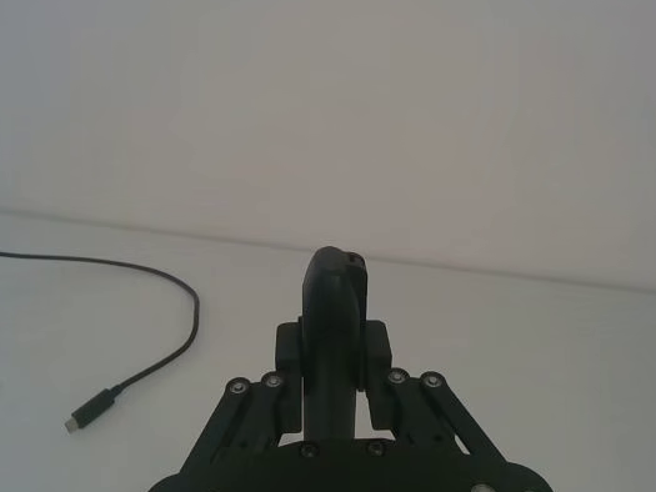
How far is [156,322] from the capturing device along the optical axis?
411 millimetres

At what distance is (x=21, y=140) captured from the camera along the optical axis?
0.609m

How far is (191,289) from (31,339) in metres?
0.137

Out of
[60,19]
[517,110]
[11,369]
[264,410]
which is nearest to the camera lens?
[264,410]

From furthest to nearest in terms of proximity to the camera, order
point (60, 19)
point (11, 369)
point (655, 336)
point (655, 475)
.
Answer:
point (60, 19) → point (655, 336) → point (11, 369) → point (655, 475)

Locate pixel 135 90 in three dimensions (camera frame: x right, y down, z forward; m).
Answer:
(-0.217, -0.175, 0.545)

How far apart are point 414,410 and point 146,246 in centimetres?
48.1

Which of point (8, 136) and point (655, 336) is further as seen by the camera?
point (8, 136)

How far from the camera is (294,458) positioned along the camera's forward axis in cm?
10.9

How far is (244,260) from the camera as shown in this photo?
1.714 ft

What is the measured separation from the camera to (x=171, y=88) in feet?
1.749

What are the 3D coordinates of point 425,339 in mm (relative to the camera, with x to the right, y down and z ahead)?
(79, 76, 404)

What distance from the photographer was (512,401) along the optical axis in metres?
0.340

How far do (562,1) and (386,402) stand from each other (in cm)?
42.2

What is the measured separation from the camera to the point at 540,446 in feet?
1.007

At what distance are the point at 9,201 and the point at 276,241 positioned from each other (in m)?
0.388

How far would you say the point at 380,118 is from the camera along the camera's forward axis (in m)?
0.500

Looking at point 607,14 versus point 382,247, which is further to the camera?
point 382,247

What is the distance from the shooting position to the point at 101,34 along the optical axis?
525 millimetres

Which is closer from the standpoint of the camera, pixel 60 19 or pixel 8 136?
pixel 60 19

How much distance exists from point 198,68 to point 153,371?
325 millimetres

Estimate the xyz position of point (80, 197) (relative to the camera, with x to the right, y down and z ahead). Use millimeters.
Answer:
(-323, -63, 628)

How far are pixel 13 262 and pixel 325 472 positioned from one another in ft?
1.741
